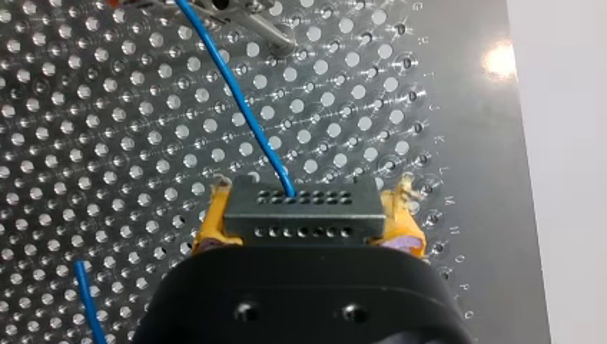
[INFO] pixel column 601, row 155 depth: 26.5cm
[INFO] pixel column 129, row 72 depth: 28.6cm
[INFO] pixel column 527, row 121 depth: 26.5cm
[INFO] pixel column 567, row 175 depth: 26.9cm
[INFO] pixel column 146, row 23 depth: 27.9cm
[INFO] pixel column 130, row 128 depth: 29.4cm
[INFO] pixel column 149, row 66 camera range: 28.4cm
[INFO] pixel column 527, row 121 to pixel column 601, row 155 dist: 5.1cm
